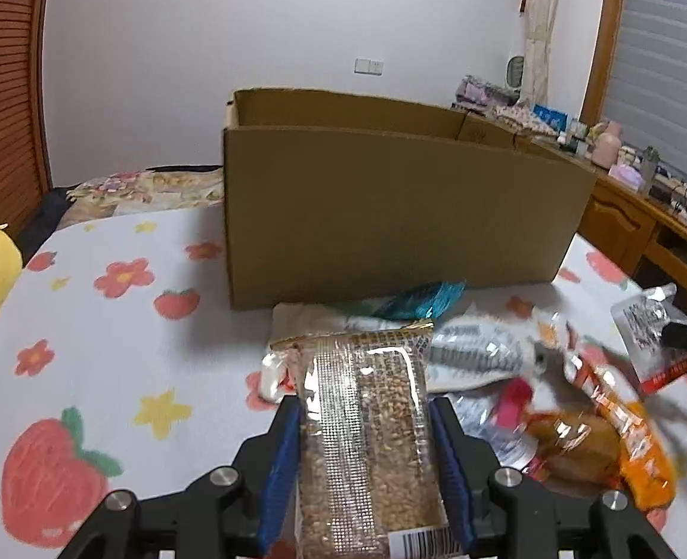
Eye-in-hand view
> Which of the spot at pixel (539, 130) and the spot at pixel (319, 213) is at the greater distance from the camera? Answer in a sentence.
Of the two, the spot at pixel (539, 130) and the spot at pixel (319, 213), the farther is the spot at pixel (539, 130).
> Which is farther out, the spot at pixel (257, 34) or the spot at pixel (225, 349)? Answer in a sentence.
Of the spot at pixel (257, 34) and the spot at pixel (225, 349), the more distant from the viewpoint is the spot at pixel (257, 34).
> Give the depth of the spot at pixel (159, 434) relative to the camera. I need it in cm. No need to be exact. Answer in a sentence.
From the lens, the spot at pixel (159, 434) is about 15 centimetres away.
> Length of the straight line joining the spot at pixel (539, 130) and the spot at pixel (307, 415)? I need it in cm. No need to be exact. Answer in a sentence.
The distance separating the spot at pixel (539, 130) and the spot at pixel (307, 415) is roughly 196 centimetres.
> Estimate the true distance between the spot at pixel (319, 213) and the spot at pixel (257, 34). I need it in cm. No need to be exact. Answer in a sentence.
The Euclidean distance from the spot at pixel (319, 213) to the spot at pixel (257, 34) measures 191 centimetres.
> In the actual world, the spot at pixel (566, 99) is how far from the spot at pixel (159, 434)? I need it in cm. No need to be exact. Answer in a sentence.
distance from the spot at pixel (566, 99) to the spot at pixel (159, 434) is roughly 230 centimetres
